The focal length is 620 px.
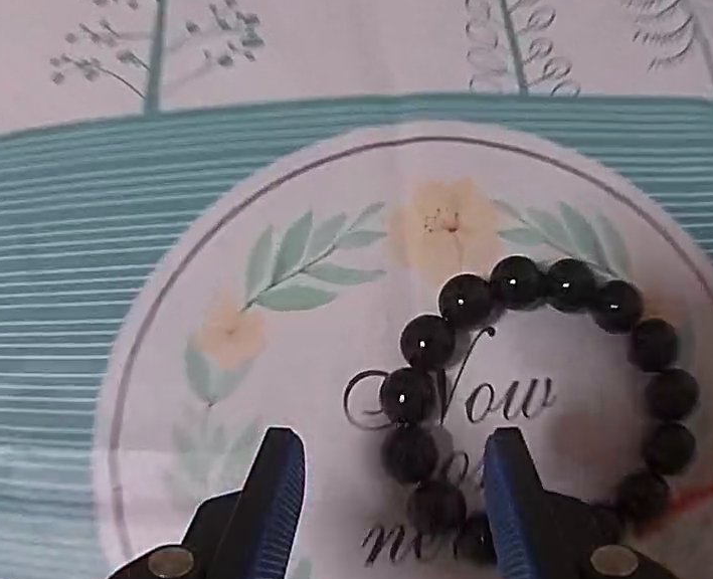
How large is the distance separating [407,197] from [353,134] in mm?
28

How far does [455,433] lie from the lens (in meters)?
0.167

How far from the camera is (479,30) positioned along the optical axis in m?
0.207

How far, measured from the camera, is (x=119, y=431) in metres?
0.169

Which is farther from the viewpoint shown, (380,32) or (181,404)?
(380,32)

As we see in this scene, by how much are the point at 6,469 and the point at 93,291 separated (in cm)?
6.4

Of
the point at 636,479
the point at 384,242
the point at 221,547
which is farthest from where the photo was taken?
the point at 384,242

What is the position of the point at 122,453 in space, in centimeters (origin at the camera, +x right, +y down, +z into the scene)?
(-6.9, 4.8, 16.7)

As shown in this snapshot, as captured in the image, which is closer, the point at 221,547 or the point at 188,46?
the point at 221,547

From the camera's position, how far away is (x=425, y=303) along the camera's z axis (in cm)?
17.8

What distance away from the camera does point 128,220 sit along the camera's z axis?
0.189 m

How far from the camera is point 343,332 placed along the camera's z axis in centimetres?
17.6

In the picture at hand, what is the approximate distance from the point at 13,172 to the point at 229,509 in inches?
6.42

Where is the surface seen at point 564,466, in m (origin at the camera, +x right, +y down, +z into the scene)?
(0.058, 0.050, 0.162)

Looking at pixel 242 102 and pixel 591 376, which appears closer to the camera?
pixel 591 376

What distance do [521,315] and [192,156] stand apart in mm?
115

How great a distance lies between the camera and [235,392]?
17.2cm

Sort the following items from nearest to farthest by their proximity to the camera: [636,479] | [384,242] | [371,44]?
[636,479]
[384,242]
[371,44]

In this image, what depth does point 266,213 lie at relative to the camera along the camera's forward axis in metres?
0.188

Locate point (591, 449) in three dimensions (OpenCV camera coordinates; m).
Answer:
(0.067, 0.046, 0.163)

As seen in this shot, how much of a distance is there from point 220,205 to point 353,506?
0.323 ft

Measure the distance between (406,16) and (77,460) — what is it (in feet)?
0.610

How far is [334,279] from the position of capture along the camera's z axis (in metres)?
0.181
